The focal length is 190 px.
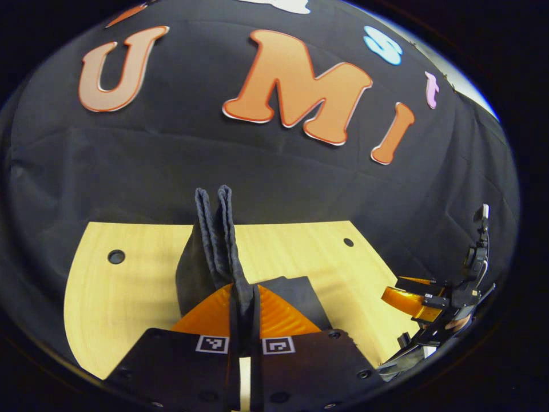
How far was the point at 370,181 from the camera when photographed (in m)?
0.660

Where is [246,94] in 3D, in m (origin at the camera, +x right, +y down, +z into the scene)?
(-0.048, -0.275, 0.325)

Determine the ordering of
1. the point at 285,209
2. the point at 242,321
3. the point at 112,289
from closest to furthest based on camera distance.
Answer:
1. the point at 242,321
2. the point at 112,289
3. the point at 285,209

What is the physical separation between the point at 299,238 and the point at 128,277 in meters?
0.581

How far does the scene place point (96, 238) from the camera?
14.25 inches

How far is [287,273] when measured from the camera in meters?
0.511

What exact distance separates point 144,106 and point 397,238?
1418 mm

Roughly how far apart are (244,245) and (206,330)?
19.74 inches

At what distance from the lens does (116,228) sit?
1.438ft

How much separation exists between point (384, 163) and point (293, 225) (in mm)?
468

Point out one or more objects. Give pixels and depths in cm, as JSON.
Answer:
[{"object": "table", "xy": [131, 286], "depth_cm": 30.7}]

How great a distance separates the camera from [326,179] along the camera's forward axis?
1.955 ft

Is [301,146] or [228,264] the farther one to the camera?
[301,146]

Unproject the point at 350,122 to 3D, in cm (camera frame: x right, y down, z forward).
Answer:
(23.4, -27.2, 45.4)

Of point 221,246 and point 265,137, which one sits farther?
point 265,137

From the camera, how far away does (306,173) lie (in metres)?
0.549

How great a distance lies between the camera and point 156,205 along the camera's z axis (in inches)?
18.40

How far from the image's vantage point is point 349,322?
0.389 metres
